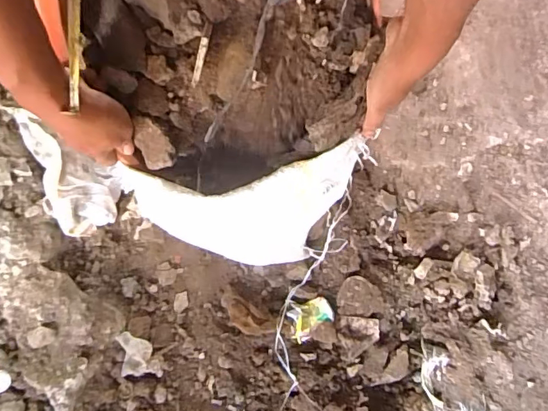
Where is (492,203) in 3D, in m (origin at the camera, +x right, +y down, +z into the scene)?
(0.486, -0.004, 1.046)

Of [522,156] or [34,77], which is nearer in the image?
[34,77]

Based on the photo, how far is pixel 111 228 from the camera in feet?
3.31

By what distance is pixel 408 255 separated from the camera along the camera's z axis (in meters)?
1.00

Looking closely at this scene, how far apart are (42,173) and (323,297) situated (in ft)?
2.05

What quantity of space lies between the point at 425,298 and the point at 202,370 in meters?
0.47

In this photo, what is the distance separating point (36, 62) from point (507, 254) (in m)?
0.94

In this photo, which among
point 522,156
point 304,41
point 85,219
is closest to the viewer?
point 304,41

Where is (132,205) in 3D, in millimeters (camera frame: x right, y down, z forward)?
(-302, -1, 1023)

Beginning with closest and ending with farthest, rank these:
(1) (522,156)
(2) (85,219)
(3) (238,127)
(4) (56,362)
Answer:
(3) (238,127) → (4) (56,362) → (2) (85,219) → (1) (522,156)

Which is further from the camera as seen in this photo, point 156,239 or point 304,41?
point 156,239

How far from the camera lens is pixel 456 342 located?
0.93m

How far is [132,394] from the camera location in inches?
36.11

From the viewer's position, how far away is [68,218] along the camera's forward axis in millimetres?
944

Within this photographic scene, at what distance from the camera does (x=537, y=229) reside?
1.04m

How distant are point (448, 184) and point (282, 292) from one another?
0.45 metres

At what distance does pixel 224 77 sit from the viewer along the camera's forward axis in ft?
1.69

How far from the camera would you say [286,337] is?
948 mm

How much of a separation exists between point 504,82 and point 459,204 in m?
0.33

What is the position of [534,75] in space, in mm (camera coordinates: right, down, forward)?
(623, -312, 1126)

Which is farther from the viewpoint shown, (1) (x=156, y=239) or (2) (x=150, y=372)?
(1) (x=156, y=239)

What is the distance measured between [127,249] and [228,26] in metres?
0.65

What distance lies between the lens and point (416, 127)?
1.13 m
